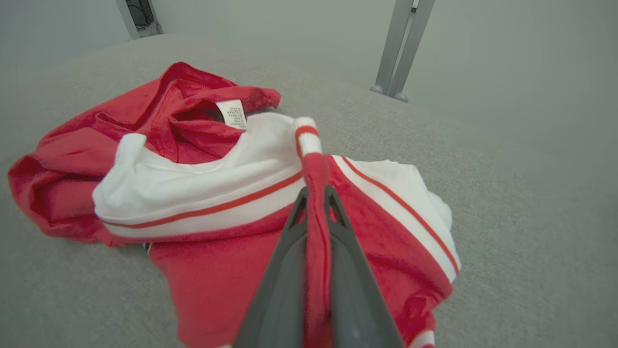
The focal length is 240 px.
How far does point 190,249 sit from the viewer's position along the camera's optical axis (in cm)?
15.6

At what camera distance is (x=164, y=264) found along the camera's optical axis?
0.155 metres

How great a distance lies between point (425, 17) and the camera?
50.1cm

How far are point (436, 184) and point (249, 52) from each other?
38.7cm

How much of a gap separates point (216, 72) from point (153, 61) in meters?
0.122

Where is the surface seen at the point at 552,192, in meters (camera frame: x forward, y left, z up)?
(0.237, -0.255, -0.020)

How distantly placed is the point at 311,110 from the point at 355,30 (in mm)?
424

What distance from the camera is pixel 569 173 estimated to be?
26.6 centimetres

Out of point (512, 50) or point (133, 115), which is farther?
point (512, 50)

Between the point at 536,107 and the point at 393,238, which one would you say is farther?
the point at 536,107

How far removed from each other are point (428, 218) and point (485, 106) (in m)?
0.540

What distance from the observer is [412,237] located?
14.5 centimetres

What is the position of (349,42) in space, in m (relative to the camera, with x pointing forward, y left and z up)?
(0.617, -0.111, 0.344)

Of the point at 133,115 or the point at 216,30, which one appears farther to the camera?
the point at 216,30

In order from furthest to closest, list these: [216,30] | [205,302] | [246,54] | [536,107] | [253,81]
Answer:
1. [216,30]
2. [536,107]
3. [246,54]
4. [253,81]
5. [205,302]

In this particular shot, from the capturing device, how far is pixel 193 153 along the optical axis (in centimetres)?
21.4

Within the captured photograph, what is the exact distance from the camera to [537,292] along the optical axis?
16.4cm

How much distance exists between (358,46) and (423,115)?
14.96 inches

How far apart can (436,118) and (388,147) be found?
0.383 feet

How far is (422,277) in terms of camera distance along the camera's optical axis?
14.3 cm

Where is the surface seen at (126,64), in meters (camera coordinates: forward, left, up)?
(0.375, 0.293, 0.178)

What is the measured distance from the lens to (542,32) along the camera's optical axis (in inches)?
16.15

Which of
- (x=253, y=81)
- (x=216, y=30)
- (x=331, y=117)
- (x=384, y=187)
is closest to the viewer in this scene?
(x=384, y=187)
